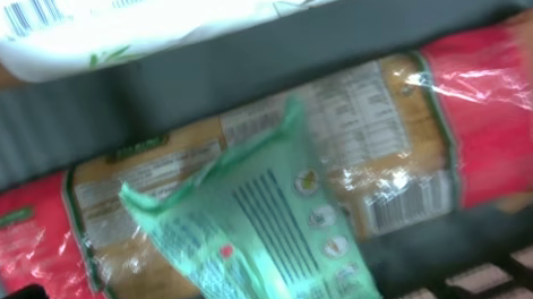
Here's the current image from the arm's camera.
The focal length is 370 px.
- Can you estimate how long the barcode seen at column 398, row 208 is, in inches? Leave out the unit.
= 1.7
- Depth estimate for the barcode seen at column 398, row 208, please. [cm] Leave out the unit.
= 18.6
